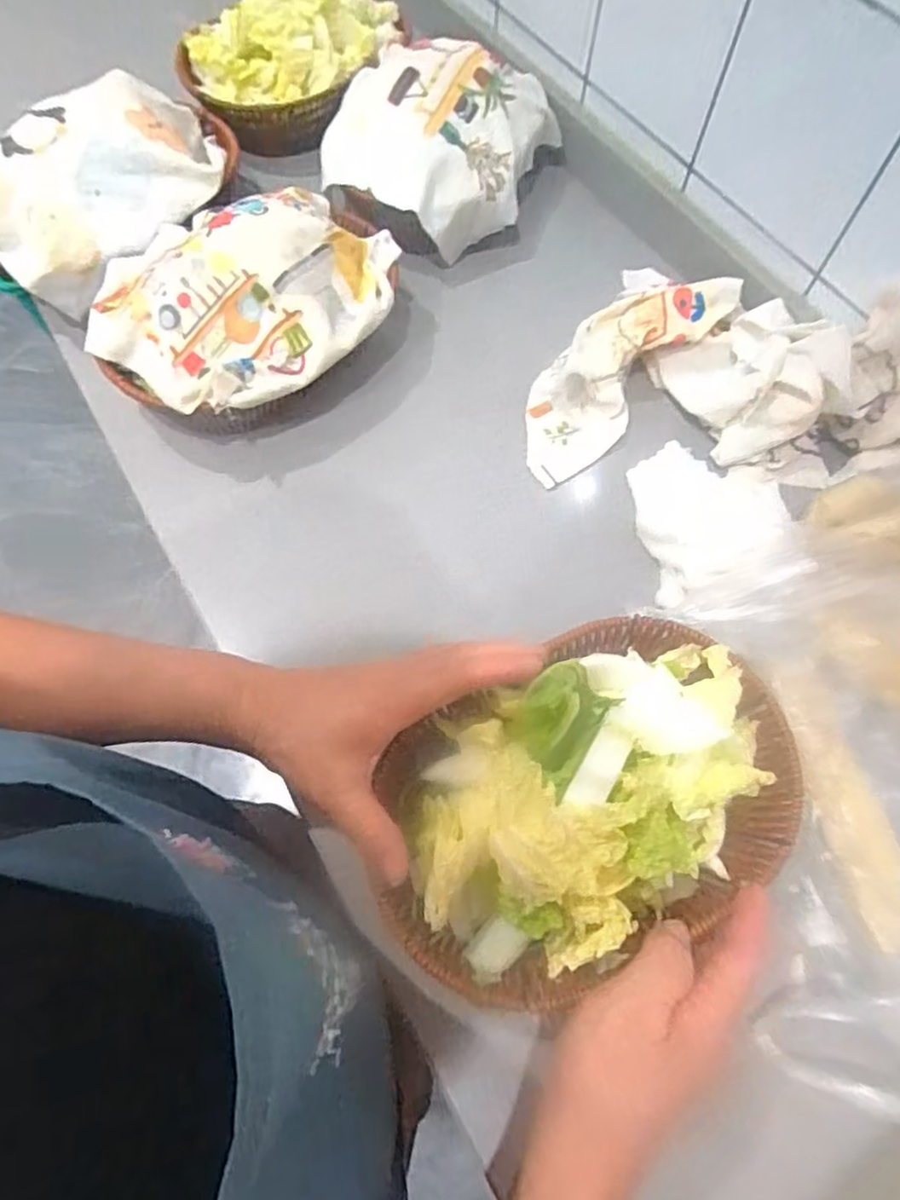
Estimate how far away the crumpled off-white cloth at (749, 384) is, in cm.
49.3
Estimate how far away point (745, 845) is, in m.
0.30
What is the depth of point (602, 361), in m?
0.50
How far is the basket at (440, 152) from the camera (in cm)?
57.5
